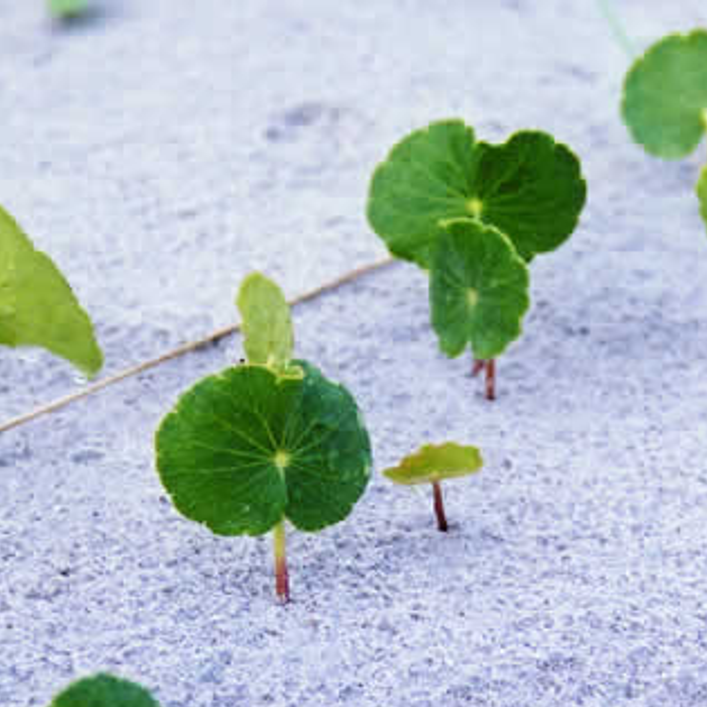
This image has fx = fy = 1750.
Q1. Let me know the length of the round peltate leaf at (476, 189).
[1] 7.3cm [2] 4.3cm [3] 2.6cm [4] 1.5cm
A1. 2

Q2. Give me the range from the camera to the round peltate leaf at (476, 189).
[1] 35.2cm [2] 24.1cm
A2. 1

